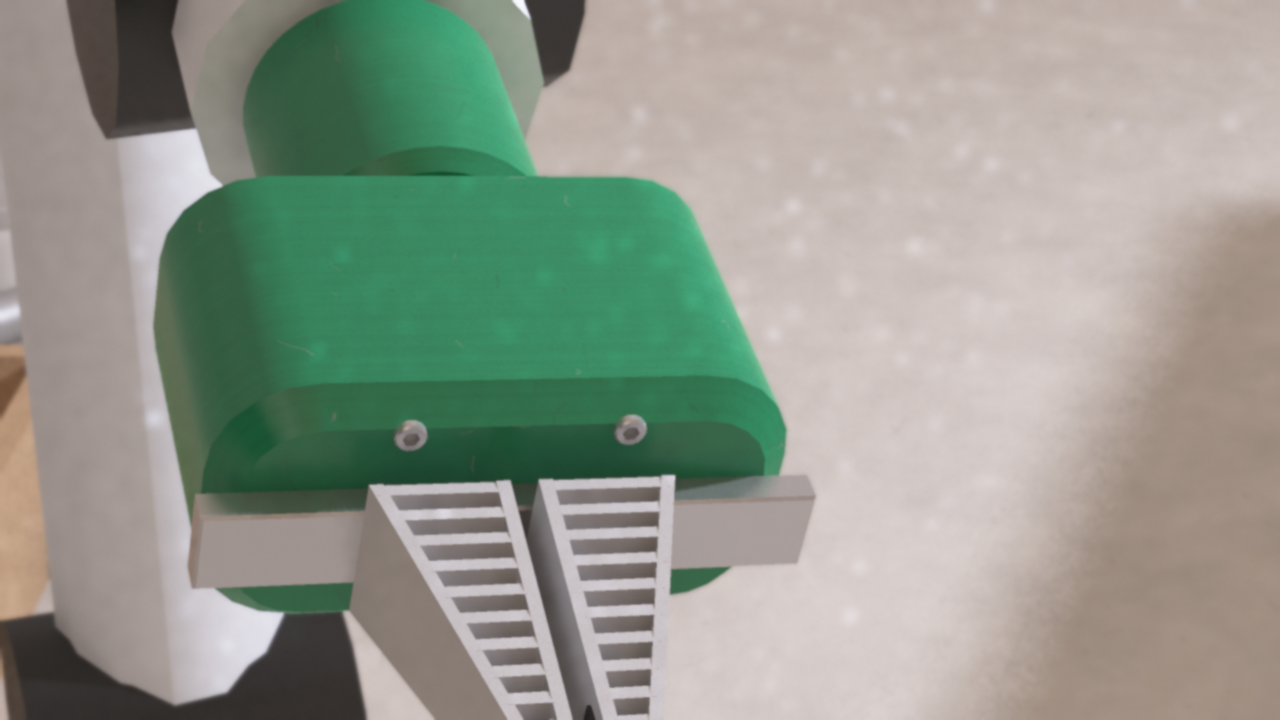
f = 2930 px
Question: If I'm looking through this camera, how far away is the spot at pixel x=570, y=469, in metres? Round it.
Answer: Depth: 0.45 m.

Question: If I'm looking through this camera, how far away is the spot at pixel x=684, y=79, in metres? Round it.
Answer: Depth: 1.91 m.

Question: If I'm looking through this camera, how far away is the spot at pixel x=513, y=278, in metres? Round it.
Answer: Depth: 0.46 m.

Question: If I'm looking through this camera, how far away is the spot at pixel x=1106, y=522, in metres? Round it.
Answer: Depth: 1.29 m.

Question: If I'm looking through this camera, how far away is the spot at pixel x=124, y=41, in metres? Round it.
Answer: Depth: 0.54 m.

